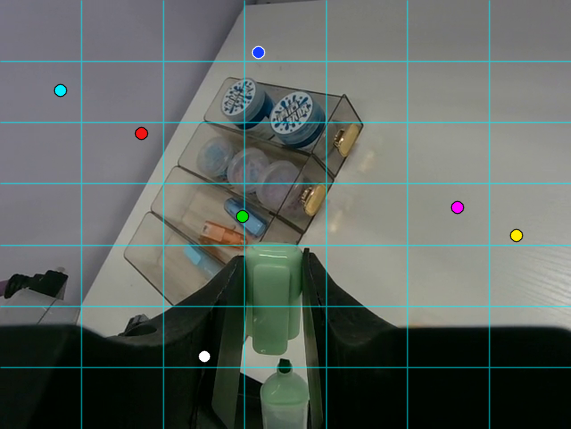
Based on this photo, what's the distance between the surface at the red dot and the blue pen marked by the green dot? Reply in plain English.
Between the surface at the red dot and the blue pen marked by the green dot, the distance is 30.5 cm.

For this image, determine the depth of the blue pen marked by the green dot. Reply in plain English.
The camera depth at the blue pen marked by the green dot is 47.9 cm.

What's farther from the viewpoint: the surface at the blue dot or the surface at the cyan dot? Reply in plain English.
As for the surface at the blue dot and the surface at the cyan dot, the farther away is the surface at the blue dot.

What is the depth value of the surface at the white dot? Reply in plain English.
The range from the camera to the surface at the white dot is 7.2 cm.

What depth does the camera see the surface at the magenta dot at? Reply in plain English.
Measured from the camera, the surface at the magenta dot is 35.7 cm away.

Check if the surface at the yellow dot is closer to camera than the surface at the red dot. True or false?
true

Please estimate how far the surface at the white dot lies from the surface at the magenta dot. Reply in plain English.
The direct distance between the surface at the white dot and the surface at the magenta dot works out to 34.4 cm.

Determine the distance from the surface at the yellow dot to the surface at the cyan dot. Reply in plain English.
From the surface at the yellow dot to the surface at the cyan dot it is 63.0 cm.

